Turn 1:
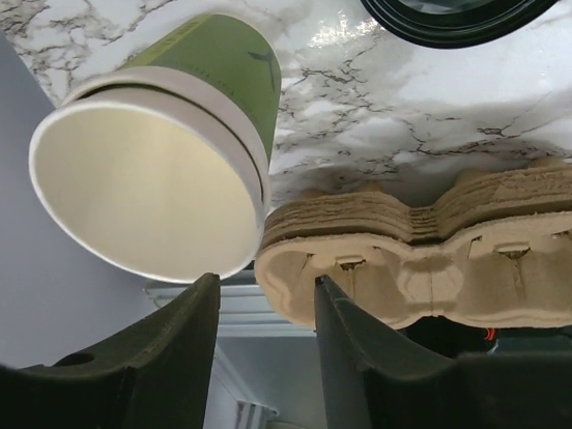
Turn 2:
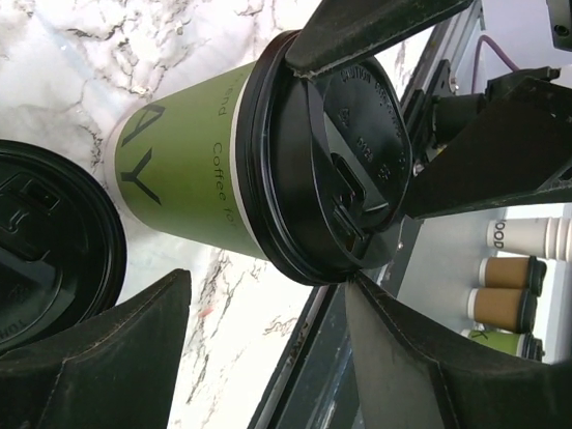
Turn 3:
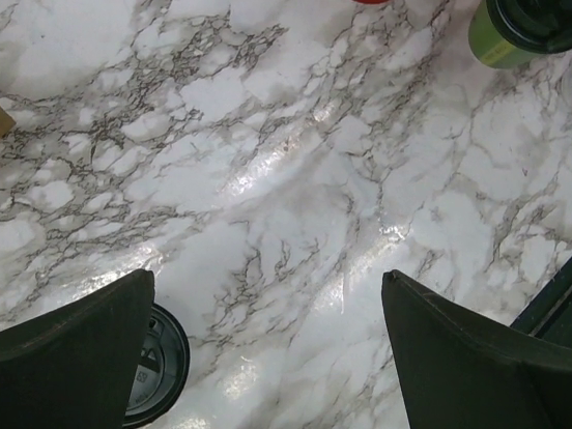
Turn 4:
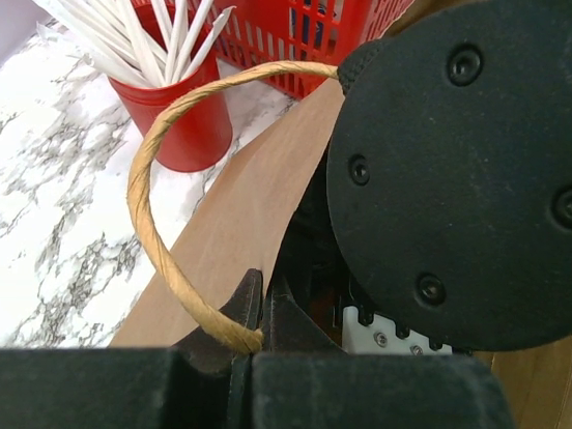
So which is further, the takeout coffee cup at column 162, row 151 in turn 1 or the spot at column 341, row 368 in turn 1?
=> the takeout coffee cup at column 162, row 151 in turn 1
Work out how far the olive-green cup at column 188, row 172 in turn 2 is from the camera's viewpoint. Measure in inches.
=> 5.6 inches
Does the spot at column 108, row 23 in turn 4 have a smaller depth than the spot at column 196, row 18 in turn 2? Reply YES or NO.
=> NO
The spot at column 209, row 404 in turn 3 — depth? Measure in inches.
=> 12.8 inches
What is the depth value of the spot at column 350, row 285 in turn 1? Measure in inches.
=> 11.6 inches
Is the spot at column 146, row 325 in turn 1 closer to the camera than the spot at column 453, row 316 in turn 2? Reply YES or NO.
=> YES
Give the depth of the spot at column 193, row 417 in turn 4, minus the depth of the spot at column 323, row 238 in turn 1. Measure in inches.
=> -7.1 inches
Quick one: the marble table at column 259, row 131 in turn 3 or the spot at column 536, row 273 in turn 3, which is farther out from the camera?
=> the spot at column 536, row 273 in turn 3
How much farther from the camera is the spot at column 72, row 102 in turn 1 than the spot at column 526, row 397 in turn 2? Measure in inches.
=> 3.3 inches
